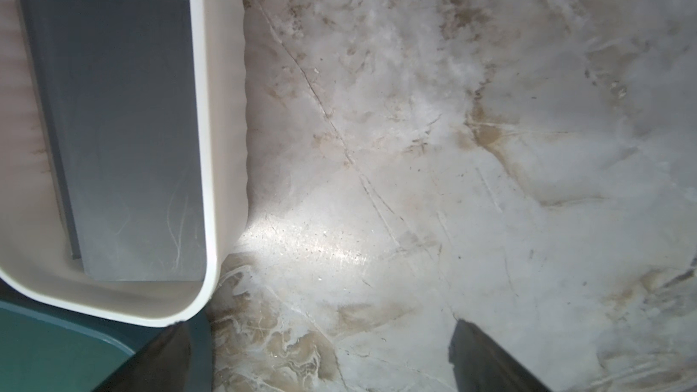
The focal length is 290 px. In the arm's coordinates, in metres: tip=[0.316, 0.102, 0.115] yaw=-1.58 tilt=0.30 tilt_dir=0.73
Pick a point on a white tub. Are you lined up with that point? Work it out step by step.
White tub: at (9, 207)
Going straight down, the gripper lands at: (355, 218)
Offset right in the picture ≈ -0.215 m
Offset up in the picture ≈ 0.008 m
Picture right, in the arm's axes = (cos(yaw), sin(yaw)) = (cos(-1.58), sin(-1.58)) = (-0.009, -1.000)
Picture up, in the arm's axes = (-sin(yaw), cos(yaw)) = (1.000, -0.009)
Move = offset right × picture right + offset up × picture up = -0.215 × (-0.009, -1.000) + 0.008 × (1.000, -0.009) = (0.010, 0.215) m
Goal = tip + move = (0.316, 0.102) + (0.010, 0.215) = (0.326, 0.317) m
Length of the move = √(0.010² + 0.215²) = 0.215 m
Lined up (within 0.02 m)? 0.215 ≥ 0.02, so no
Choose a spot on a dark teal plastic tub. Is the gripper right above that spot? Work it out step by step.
Dark teal plastic tub: at (12, 357)
Going straight down, the gripper lands at: (355, 218)
Offset right in the picture ≈ -0.227 m
Offset up in the picture ≈ -0.091 m
Picture right, in the arm's axes = (cos(yaw), sin(yaw)) = (cos(-1.58), sin(-1.58)) = (-0.009, -1.000)
Picture up, in the arm's axes = (-sin(yaw), cos(yaw)) = (1.000, -0.009)
Move = offset right × picture right + offset up × picture up = -0.227 × (-0.009, -1.000) + (-0.091) × (1.000, -0.009) = (-0.089, 0.228) m
Goal = tip + move = (0.316, 0.102) + (-0.089, 0.228) = (0.227, 0.330) m
Length of the move = √((-0.089)² + 0.228²) = 0.245 m
Lined up (within 0.02 m)? 0.245 ≥ 0.02, so no
